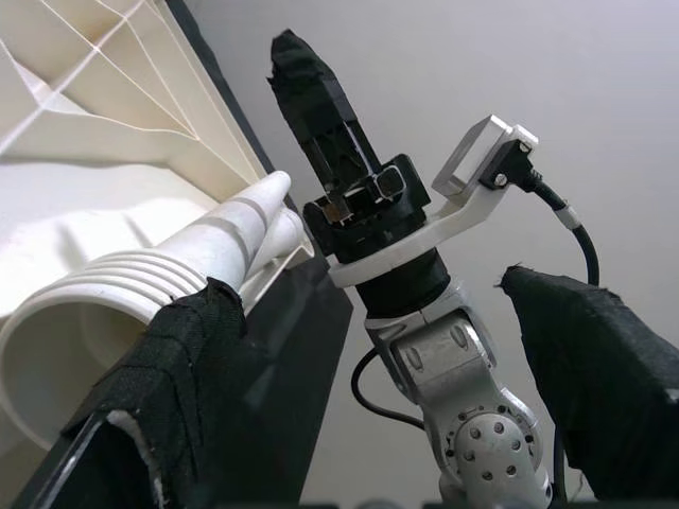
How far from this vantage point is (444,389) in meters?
0.219

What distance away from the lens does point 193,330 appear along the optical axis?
0.254 feet

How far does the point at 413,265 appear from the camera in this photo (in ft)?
0.674

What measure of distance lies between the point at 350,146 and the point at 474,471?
0.180m

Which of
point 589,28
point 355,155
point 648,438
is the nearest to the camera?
point 648,438

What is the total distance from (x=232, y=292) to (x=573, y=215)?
0.541ft

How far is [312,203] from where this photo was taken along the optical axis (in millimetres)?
201

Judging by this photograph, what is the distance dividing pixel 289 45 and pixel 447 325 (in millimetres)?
149

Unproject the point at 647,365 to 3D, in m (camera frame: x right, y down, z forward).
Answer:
(0.047, 0.017, 0.065)

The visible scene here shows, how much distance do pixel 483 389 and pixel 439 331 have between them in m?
0.038

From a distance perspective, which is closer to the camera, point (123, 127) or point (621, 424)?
point (621, 424)

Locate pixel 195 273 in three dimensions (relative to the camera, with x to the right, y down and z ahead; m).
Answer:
(-0.043, 0.006, 0.125)

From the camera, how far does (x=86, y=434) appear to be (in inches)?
2.22

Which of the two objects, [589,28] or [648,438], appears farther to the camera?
[589,28]

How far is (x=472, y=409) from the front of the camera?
222 millimetres

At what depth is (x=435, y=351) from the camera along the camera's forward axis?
0.216 m

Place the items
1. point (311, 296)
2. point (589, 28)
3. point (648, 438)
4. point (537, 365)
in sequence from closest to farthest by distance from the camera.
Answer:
1. point (648, 438)
2. point (537, 365)
3. point (311, 296)
4. point (589, 28)

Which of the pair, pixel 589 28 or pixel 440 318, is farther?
pixel 589 28

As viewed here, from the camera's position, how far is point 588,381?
2.92 inches

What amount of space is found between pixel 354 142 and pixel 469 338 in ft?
0.365

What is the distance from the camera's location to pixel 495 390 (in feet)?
0.710

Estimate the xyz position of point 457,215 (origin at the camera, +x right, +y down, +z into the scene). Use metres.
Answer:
(0.051, -0.017, 0.192)
